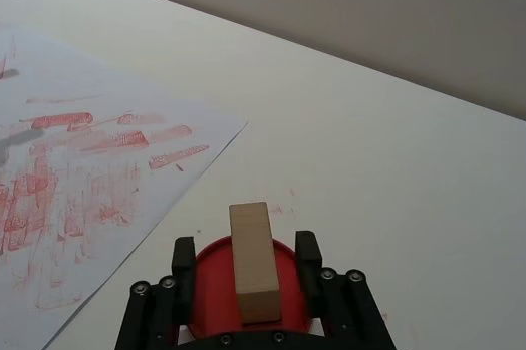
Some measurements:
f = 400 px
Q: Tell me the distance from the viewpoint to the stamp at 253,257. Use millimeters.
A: Approximately 149 mm.
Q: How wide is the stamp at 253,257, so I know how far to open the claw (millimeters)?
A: Looks like 16 mm.
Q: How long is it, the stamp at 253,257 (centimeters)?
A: It measures roughly 5 cm.
